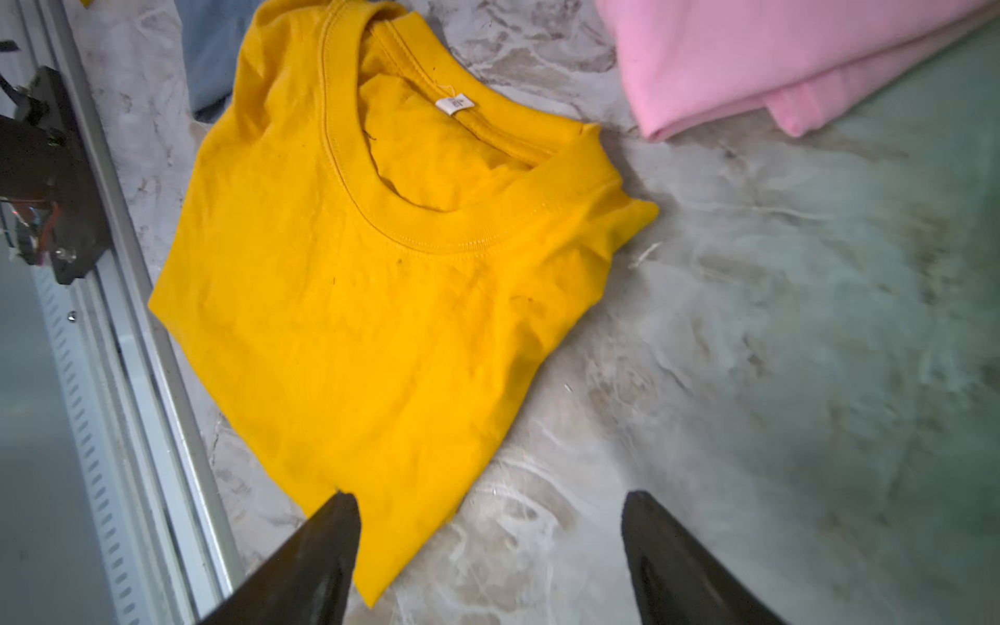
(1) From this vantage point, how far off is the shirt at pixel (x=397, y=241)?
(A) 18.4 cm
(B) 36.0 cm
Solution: A
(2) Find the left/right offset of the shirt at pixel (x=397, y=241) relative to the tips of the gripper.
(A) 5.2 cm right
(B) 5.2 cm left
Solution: B
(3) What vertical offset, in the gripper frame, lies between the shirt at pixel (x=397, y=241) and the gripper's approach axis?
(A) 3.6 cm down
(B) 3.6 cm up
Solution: B
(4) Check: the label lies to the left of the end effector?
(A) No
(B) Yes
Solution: B
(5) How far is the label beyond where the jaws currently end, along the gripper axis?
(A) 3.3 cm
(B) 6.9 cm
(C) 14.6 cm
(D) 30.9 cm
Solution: C
